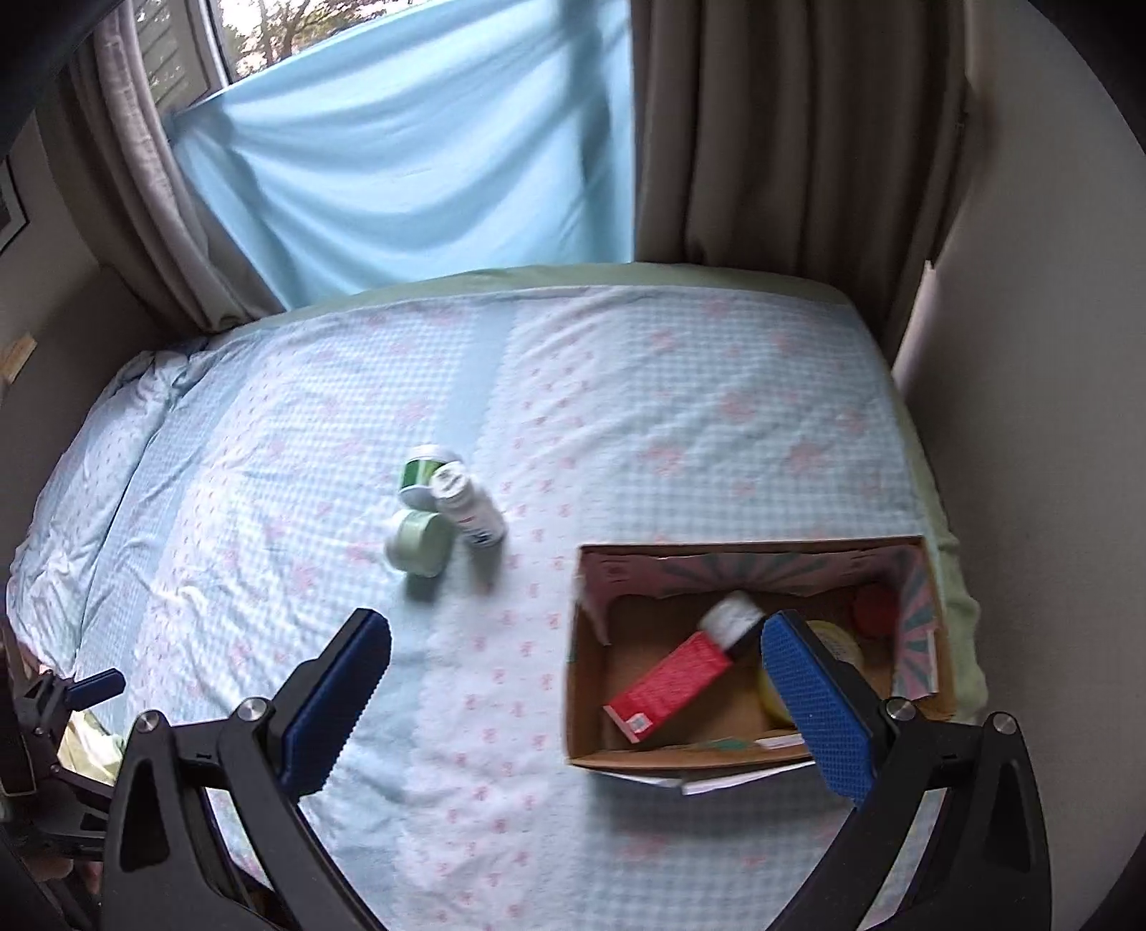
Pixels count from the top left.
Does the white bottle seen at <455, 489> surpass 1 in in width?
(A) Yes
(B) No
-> A
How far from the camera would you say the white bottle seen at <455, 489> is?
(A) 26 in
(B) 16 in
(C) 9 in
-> B
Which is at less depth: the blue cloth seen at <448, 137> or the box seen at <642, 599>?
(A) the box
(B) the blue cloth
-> A
